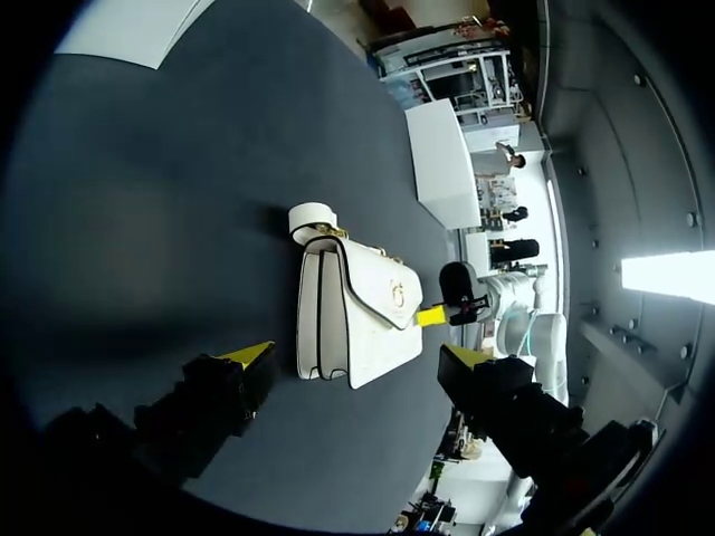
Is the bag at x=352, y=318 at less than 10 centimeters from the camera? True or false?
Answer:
false
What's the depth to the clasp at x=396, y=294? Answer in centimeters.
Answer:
27.6 centimeters
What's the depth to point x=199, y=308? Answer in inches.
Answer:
5.5 inches
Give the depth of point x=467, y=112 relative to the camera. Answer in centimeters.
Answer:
294.2 centimeters
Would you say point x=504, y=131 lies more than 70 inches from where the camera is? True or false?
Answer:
true
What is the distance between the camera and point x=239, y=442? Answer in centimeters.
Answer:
14.3 centimeters
